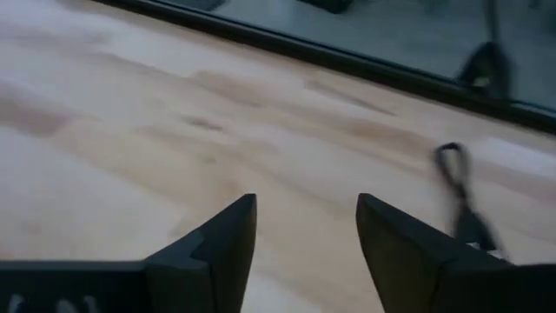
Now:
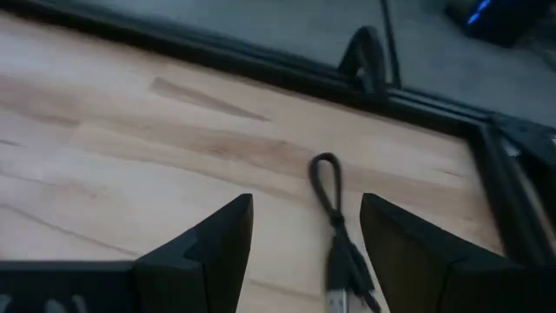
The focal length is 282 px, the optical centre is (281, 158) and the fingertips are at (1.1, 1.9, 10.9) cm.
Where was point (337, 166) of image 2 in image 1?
[465, 154]
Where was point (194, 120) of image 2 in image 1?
[338, 111]
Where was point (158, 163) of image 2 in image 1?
[316, 137]
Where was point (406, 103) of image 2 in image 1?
[531, 110]
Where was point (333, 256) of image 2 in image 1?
[461, 219]
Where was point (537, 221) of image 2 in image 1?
out of view
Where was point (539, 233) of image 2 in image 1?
out of view
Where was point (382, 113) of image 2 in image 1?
[499, 117]
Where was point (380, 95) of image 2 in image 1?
[502, 101]
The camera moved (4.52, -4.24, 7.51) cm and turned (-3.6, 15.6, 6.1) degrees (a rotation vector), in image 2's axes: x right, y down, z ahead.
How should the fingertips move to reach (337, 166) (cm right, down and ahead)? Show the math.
Match in image 1: (465, 154)
Lens distortion: small
Corrected for the turn = (465, 154) rotated by (3.6, -15.6, -6.1) degrees = (369, 124)
Parallax in y = 124 − 166 = -42 px
Pixels from centre = 124 − 158 = -34 px
Depth = (focal length × move down − pixels from centre × move ahead) ÷ parallax = (282 × (-4.24) − (-34) × 7.51) ÷ (-42) = (-1195.68 − (-255.34)) ÷ (-42) = -940.34 ÷ (-42) = 22.4 cm
Right of the camera = (x − centre x) × depth ÷ focal length = (337 − 281) × 22.4 ÷ 282 = 4.4 cm
Down from the camera = (y − centre y) × depth ÷ focal length = (166 − 158) × 22.4 ÷ 282 = 0.6 cm
Offset = (right, down, depth) − fingertips = (4.4, 0.6, 22.4) − (1.1, 1.9, 10.9) = (3.3, -1.3, 11.5) cm
If I closed now, would that point be between the fingertips? no
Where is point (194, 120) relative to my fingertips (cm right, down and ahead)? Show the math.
Match in image 1: (338, 111)
Lens distortion: small
Corrected for the turn = (338, 111) rotated by (3.6, -15.6, -6.1) degrees = (255, 92)
Parallax in x = 255 − 194 = 61 px
Pixels from centre = 255 − 281 = -26 px
Depth = (focal length × move right − pixels from centre × move ahead) ÷ parallax = (282 × 4.52 − (-26) × 7.51) ÷ 61 = (1274.64 − (-195.26)) ÷ 61 = 1469.9 ÷ 61 = 24.1 cm
Right of the camera = (x − centre x) × depth ÷ focal length = (194 − 281) × 24.1 ÷ 282 = -7.4 cm
Down from the camera = (y − centre y) × depth ÷ focal length = (120 − 158) × 24.1 ÷ 282 = -3.2 cm
Offset = (right, down, depth) − fingertips = (-7.4, -3.2, 24.1) − (1.1, 1.9, 10.9) = (-8.5, -5.1, 13.2) cm
If I closed now, would that point be between the fingertips? no
